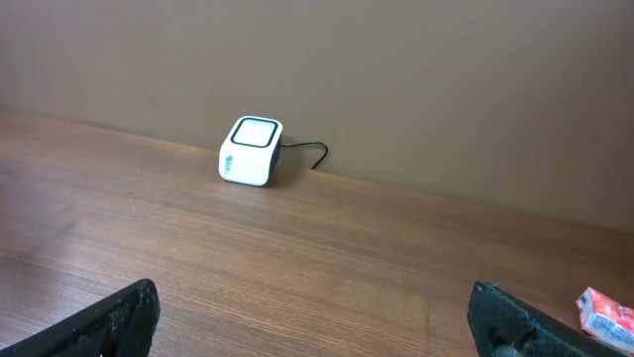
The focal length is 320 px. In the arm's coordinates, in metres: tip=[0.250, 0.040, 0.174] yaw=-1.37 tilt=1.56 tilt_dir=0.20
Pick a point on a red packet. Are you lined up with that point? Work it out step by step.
Red packet: pixel (606, 316)
Going straight down, the gripper lands: below the image
Offset right in the image ≈ 0.318 m
Offset up in the image ≈ 0.164 m
Image right, in the arm's axes = (cos(yaw), sin(yaw)) = (cos(-1.37), sin(-1.37)) = (0.199, -0.980)
Image up, in the arm's axes = (-sin(yaw), cos(yaw)) = (0.980, 0.199)
Move = offset right * image right + offset up * image up = 0.318 * (0.199, -0.980) + 0.164 * (0.980, 0.199) = (0.224, -0.279) m
Target = tip + move = (0.250, 0.040) + (0.224, -0.279) = (0.474, -0.239) m
Distance to move = sqrt(0.224^2 + (-0.279)^2) = 0.358 m
Lined up (within 0.02 m)? 0.358 >= 0.02, so no
